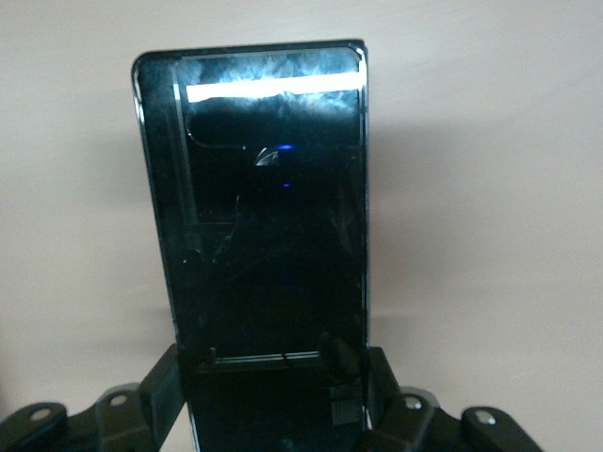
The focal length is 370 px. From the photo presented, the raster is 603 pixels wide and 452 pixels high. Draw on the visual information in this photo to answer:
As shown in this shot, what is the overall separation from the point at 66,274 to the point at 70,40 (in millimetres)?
103

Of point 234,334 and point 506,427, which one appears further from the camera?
point 234,334

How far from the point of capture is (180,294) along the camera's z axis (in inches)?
4.89

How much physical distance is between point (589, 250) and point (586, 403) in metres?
0.09

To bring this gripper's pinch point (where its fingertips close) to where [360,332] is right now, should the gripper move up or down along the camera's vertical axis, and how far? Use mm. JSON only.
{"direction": "up", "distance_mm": 22}

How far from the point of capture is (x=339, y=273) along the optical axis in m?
0.12

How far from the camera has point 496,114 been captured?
0.481 ft

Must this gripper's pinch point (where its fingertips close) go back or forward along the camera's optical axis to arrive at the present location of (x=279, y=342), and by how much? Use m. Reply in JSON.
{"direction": "back", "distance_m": 0.036}

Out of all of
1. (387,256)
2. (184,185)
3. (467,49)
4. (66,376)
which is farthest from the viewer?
(66,376)

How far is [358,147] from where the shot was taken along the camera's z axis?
0.11 metres

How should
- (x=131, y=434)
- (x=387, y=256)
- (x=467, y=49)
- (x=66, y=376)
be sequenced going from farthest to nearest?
1. (x=66, y=376)
2. (x=387, y=256)
3. (x=467, y=49)
4. (x=131, y=434)

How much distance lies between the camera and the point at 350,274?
123 millimetres

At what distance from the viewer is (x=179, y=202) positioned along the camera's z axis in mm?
116

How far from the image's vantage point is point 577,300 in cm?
16.8

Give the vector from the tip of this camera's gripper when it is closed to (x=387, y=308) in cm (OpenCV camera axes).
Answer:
(5.1, -2.1, 1.0)

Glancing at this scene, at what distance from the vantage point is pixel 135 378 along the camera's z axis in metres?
0.19

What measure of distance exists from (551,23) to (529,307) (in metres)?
0.12

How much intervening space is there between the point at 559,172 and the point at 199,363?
0.16 meters

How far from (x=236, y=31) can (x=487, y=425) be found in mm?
156

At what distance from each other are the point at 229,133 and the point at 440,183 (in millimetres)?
94

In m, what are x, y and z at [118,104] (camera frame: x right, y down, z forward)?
(-0.077, -0.051, 0.151)

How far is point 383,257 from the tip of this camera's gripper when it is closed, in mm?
66

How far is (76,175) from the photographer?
159 millimetres

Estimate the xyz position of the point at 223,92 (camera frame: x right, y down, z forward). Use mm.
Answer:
(-24, -40, 107)

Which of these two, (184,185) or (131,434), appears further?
(184,185)

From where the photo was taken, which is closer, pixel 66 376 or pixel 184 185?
pixel 184 185

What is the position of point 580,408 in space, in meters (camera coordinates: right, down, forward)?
(0.142, 0.093, 0.185)
